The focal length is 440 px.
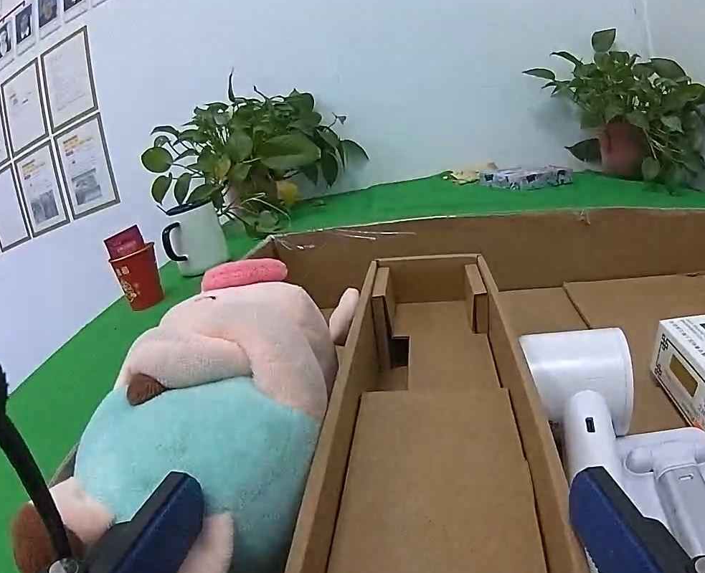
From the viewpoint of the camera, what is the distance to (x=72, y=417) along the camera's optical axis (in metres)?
0.332

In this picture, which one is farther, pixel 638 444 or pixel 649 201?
pixel 649 201

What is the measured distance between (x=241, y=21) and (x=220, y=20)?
0.214 ft

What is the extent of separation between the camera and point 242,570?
0.328 feet

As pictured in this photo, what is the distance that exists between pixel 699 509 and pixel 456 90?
112.1 cm

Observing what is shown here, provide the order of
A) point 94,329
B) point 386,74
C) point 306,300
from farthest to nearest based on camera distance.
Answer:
point 386,74 > point 94,329 > point 306,300

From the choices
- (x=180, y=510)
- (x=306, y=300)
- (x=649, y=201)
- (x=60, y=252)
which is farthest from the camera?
(x=60, y=252)

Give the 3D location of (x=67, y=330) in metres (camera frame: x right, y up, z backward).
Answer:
(-1.147, -0.138, -1.486)

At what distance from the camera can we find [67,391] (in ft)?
1.256

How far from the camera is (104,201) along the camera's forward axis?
128.2cm

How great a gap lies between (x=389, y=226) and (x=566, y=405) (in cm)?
24.2

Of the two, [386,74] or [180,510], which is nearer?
[180,510]

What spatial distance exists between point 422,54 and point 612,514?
116.2 cm

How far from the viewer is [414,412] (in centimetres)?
17.7

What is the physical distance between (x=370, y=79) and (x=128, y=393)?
1.101m

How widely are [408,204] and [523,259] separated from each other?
1.657ft

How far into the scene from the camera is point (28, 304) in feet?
4.820

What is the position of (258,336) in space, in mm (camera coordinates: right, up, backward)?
(-34, -18, -156)

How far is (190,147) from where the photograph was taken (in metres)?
1.037

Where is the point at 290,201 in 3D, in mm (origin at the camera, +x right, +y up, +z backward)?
(-138, 190, -965)

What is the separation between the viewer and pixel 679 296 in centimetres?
30.7

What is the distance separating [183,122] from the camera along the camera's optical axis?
1.163 metres

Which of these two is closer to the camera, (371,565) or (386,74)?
(371,565)
